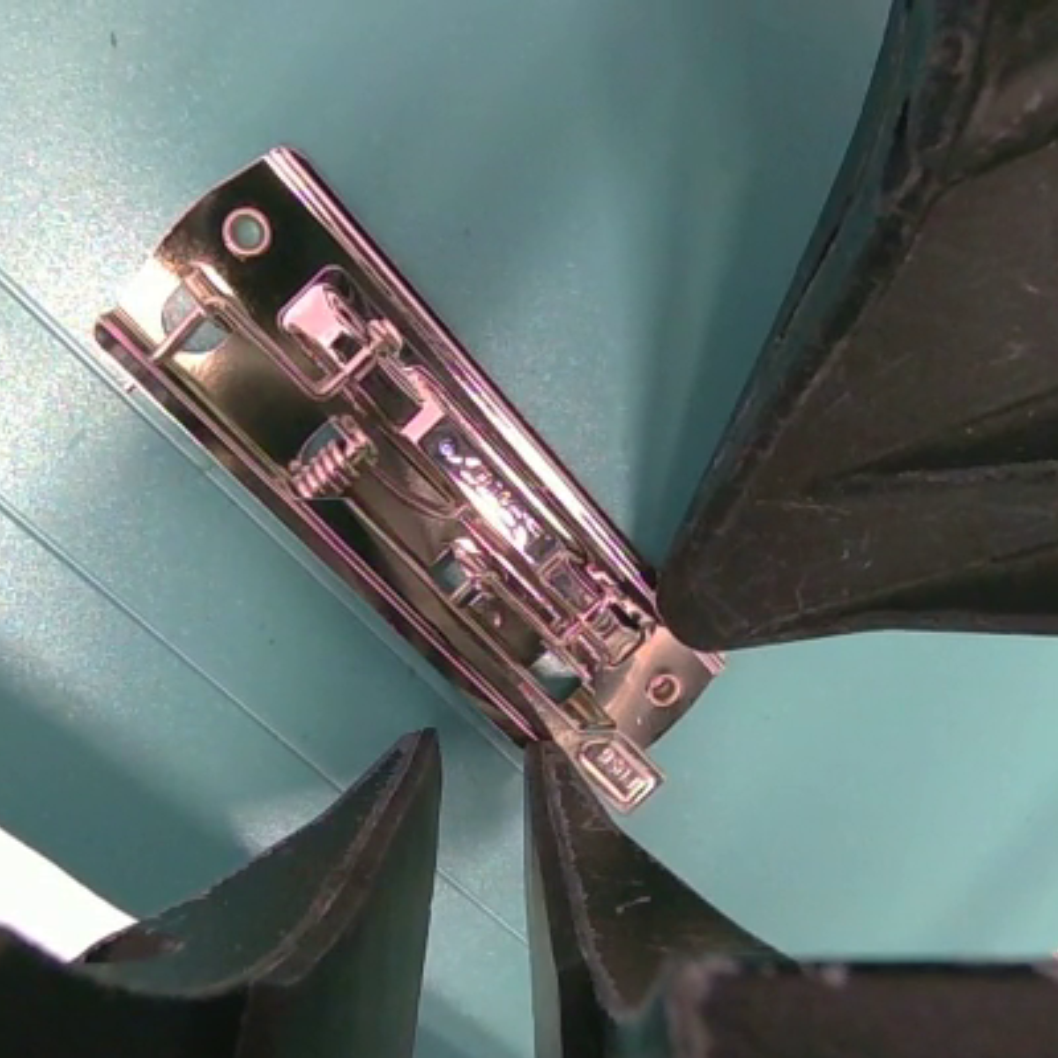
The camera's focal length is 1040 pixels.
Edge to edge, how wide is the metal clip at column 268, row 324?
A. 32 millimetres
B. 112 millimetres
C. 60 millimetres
A
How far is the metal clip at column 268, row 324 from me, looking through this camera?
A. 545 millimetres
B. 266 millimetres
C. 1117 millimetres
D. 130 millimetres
D
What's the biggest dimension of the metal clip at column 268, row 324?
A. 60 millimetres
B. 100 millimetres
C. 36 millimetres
B
